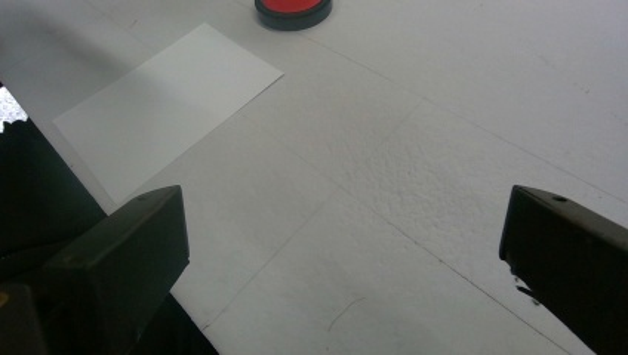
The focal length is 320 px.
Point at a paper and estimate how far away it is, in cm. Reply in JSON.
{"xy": [144, 119], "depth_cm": 23.8}
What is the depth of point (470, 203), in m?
0.184
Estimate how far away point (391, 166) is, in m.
0.200
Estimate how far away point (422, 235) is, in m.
0.176
